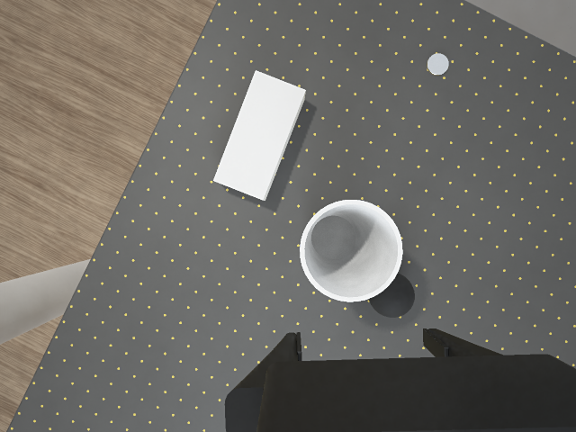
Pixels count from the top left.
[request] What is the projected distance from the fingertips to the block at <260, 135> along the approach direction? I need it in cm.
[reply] 12.3
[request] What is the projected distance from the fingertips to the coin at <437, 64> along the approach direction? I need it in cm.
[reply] 14.5
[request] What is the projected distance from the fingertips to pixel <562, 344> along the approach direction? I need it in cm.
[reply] 15.4
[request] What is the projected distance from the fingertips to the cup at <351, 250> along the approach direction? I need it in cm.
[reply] 14.6
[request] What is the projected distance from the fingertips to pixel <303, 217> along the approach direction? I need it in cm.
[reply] 15.0
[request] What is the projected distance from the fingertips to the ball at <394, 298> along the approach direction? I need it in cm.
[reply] 11.2
